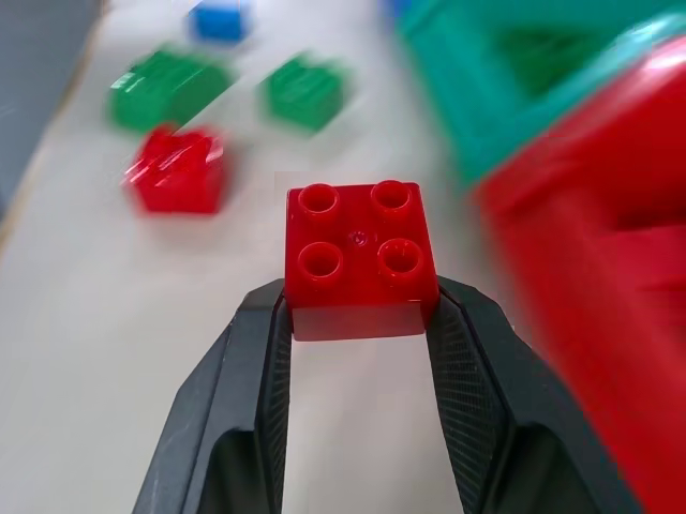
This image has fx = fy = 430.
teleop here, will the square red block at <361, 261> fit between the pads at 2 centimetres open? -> no
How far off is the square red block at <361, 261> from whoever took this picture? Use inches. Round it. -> ~3 inches
